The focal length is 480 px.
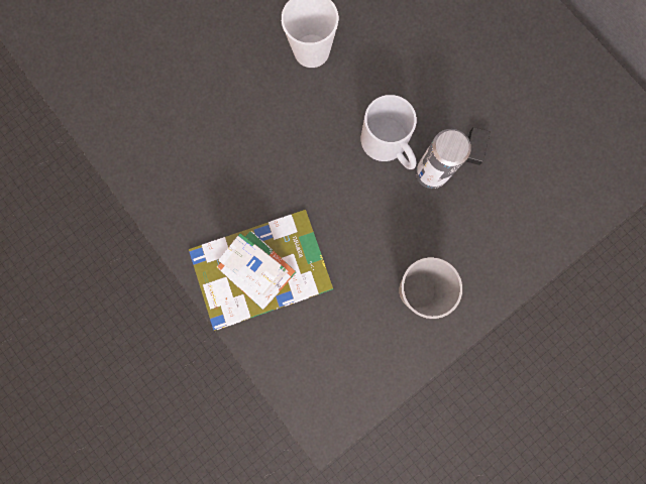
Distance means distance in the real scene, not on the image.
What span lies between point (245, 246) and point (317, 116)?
27.4 cm

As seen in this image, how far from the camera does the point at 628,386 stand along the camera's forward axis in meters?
1.421

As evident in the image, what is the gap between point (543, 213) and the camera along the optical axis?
2.547 ft

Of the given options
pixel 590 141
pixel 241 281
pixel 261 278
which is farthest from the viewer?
pixel 590 141

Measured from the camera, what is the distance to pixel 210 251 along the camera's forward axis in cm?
76.2

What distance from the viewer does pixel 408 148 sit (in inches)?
28.22

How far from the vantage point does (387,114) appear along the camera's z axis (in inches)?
30.81

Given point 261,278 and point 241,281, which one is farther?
point 241,281

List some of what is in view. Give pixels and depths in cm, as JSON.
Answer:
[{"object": "cup", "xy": [431, 287], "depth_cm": 75.7}, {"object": "box", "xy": [252, 265], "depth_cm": 66.0}, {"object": "block", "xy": [477, 145], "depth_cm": 77.2}]

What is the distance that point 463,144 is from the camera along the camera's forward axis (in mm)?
654

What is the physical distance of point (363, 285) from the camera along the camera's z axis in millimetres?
762

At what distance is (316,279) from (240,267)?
142 mm

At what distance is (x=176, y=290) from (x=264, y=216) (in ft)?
2.627

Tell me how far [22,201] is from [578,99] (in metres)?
1.551

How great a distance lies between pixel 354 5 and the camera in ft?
2.721

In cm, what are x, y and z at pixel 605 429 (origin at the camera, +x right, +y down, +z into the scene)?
(82.6, 54.8, 140.5)

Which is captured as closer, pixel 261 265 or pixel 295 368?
pixel 261 265

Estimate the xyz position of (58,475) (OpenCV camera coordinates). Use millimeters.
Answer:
(-772, 681, 1399)
